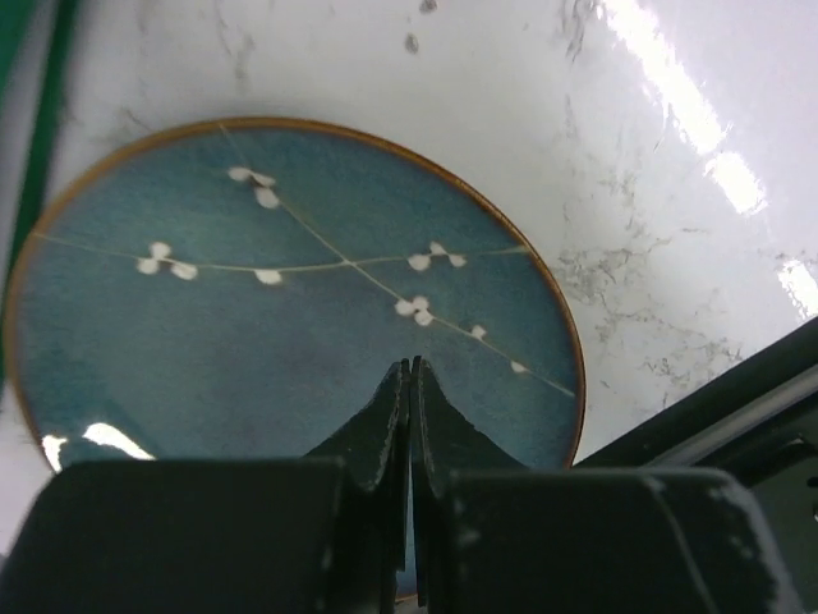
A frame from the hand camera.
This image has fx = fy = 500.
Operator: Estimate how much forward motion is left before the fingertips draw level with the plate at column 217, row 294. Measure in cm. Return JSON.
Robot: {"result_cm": 4.5}
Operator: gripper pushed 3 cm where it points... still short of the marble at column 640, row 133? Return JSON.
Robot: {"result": true}
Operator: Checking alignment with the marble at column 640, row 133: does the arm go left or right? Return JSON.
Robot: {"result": "right"}
